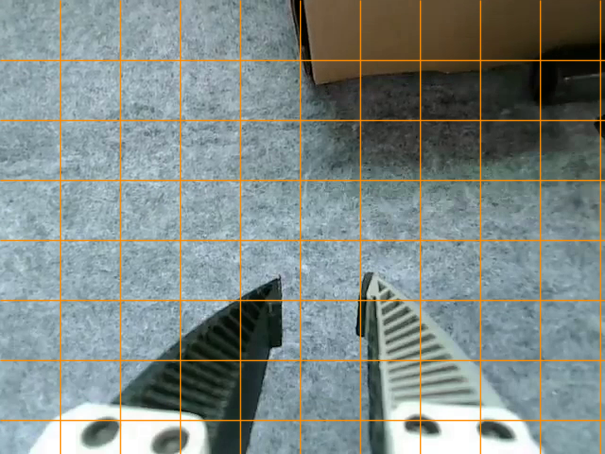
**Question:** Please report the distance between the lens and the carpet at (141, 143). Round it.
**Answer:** 6 in

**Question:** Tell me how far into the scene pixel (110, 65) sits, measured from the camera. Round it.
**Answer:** 6 in

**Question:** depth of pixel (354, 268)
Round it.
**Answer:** 6 in

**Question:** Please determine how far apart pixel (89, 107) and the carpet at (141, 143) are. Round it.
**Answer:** 1 in

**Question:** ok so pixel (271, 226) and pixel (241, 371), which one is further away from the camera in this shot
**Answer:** pixel (271, 226)

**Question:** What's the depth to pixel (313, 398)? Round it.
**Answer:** 6 in

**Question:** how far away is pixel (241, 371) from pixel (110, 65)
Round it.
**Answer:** 5 in

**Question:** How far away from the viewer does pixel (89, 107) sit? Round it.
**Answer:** 6 in

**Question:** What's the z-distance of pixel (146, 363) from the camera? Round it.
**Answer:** 6 in

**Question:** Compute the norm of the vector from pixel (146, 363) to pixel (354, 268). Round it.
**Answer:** 3 in

